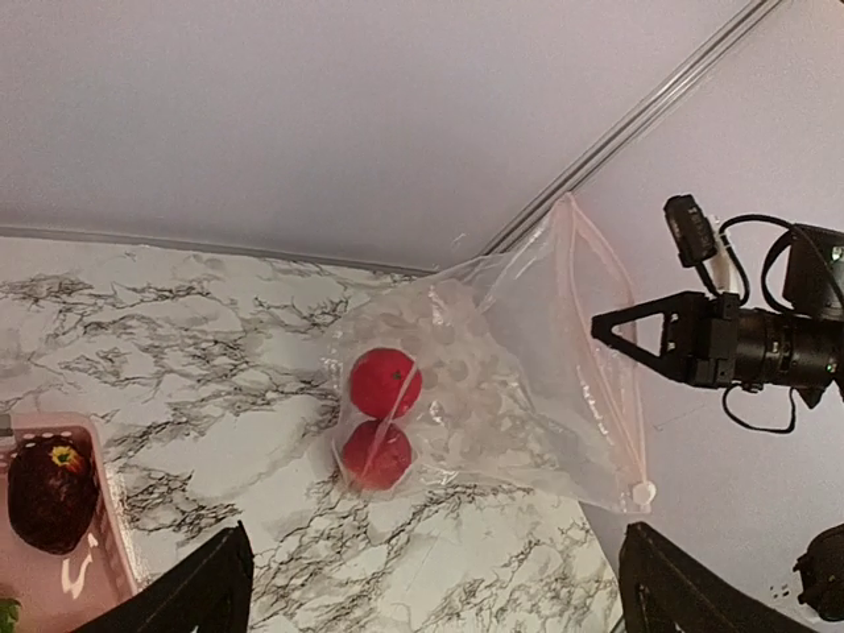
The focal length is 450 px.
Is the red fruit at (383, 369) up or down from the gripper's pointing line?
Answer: down
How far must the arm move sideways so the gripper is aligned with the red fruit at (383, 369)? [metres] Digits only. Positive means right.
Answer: -0.047
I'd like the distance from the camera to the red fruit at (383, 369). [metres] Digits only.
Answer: 0.419
